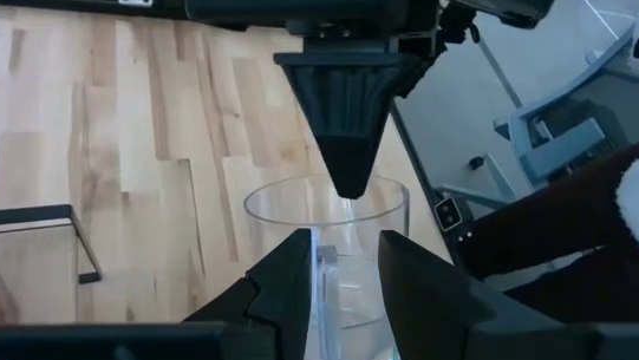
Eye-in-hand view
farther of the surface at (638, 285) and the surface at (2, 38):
the surface at (638, 285)
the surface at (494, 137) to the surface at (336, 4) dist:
83 inches
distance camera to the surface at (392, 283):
4 inches
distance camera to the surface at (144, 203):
19 inches
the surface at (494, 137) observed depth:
78 inches
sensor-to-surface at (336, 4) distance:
4 inches
